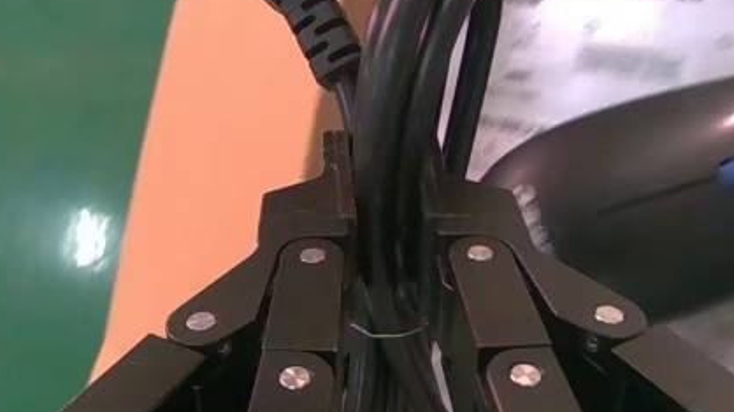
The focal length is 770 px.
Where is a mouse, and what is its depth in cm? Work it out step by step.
Pixel: (683, 193)
Edges: (639, 98), (714, 303)
Apparent size = √((714 - 639)² + (303 - 98)²) = 218 px
Physical size ≈ 5.9 cm
Depth = focal length × physical size / apparent size = 770 × 5.9 / 218 = 20.8 cm
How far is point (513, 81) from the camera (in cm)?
26.7
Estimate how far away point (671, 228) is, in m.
0.198
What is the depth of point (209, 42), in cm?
39.3
